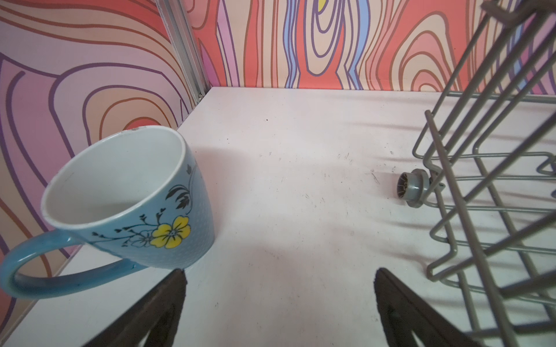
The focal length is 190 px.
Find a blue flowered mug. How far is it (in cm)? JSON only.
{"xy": [124, 201], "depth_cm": 16.7}
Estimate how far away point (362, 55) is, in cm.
36.9
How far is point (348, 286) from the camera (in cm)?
16.4
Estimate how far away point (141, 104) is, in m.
0.332
